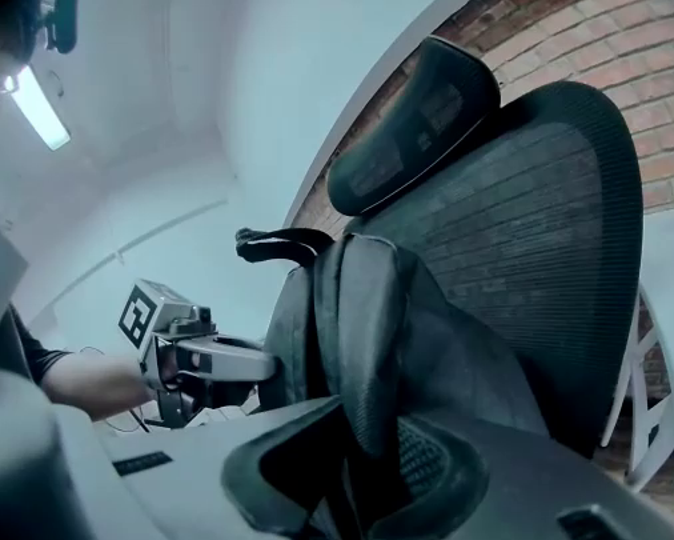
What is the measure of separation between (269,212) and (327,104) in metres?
1.077

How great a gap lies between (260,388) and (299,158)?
1078mm

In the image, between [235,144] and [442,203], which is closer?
[442,203]

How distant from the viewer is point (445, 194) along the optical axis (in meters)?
0.239

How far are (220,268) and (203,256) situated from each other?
20.1 centimetres

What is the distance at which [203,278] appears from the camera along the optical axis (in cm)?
170.7

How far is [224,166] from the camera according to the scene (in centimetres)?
194.6

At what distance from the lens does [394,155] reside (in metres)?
0.285

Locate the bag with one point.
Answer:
(366, 346)

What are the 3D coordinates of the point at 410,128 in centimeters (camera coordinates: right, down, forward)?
(9.6, -19.9, 24.0)

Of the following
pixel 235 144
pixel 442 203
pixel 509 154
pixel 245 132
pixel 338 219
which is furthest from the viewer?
pixel 235 144

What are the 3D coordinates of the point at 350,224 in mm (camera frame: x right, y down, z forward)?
(31, -106, 464)

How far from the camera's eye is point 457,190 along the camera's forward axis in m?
0.222

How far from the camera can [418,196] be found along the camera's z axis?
0.280 metres

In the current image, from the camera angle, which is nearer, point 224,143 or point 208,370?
point 208,370

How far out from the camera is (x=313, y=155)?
35.35 inches

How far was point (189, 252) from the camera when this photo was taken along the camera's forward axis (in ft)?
5.575

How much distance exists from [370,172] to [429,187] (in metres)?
0.118
